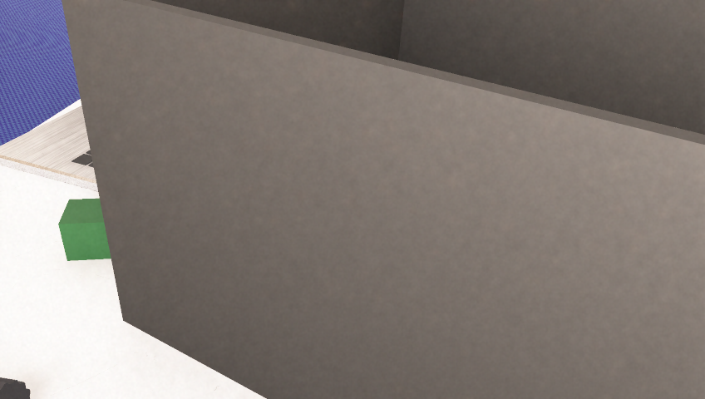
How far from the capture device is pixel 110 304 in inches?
16.32

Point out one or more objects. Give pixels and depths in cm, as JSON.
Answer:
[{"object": "block", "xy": [84, 230], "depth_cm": 44.0}]

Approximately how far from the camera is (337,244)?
26.9cm

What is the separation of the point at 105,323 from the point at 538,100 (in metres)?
0.33

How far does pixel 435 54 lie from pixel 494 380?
437 mm

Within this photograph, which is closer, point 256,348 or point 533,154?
point 533,154

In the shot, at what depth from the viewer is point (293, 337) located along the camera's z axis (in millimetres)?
316

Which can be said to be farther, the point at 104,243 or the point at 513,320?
the point at 104,243

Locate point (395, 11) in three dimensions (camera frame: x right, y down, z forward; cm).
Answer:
(4.4, -19.3, 60.6)

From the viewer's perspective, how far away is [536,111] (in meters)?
0.20

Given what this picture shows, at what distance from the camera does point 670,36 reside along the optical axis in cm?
51.2

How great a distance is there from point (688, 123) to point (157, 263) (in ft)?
1.54

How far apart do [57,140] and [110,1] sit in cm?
36.4

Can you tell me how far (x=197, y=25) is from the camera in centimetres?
25.3

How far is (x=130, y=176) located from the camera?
0.33 meters

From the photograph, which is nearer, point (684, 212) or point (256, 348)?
point (684, 212)

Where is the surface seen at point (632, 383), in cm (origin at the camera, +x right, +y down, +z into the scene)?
(10.5, 6.9, 22.3)

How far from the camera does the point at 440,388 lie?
0.907 ft
